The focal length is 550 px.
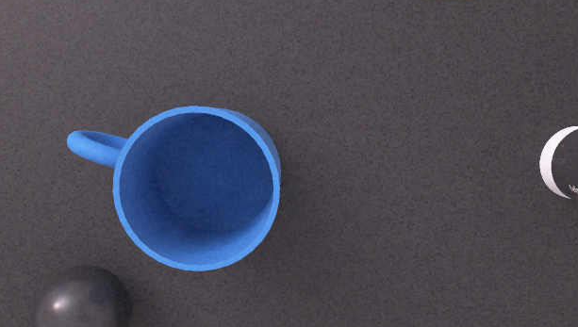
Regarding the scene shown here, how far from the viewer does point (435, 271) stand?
0.35 meters

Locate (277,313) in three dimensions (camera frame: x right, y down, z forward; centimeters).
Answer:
(-0.7, 9.8, 35.3)

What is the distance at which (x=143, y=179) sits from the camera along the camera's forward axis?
307 millimetres

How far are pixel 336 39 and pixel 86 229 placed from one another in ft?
0.65

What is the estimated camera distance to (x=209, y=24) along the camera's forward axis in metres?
0.34

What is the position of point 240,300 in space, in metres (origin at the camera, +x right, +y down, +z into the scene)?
(-0.031, 0.089, 0.353)

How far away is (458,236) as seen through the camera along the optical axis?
0.35 metres

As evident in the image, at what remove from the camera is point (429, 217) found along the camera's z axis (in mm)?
349

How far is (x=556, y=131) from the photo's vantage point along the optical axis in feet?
1.13

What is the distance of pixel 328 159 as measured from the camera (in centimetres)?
34.5

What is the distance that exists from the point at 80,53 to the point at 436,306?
27.7 centimetres

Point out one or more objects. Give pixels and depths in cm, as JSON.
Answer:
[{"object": "mug", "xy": [191, 184], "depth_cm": 34.2}]

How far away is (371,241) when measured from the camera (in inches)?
13.77

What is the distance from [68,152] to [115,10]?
0.09 m
